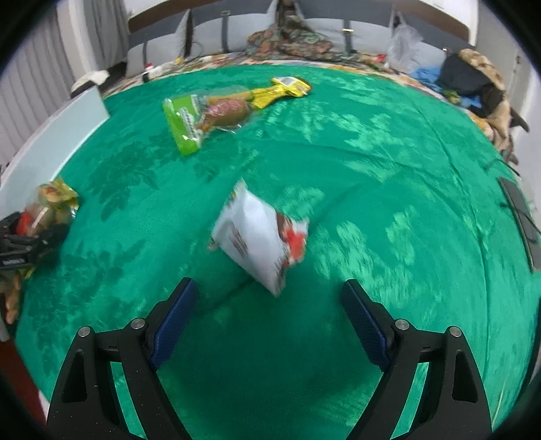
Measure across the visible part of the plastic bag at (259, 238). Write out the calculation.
Actual span ≈ 3.6 cm
Edges: (242, 266), (276, 211)
Span in pixels = sqrt((276 - 242)^2 + (266 - 211)^2) = 65 px
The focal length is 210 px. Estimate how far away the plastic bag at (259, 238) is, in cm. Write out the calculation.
Depth = focal length * actual span / span in pixels = 210 * 3.6 / 65 = 11.6 cm
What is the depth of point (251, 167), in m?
0.185
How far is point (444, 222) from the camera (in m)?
0.138
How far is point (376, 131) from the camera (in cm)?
21.5
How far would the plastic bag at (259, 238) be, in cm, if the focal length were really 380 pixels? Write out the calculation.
Depth = focal length * actual span / span in pixels = 380 * 3.6 / 65 = 21.0 cm
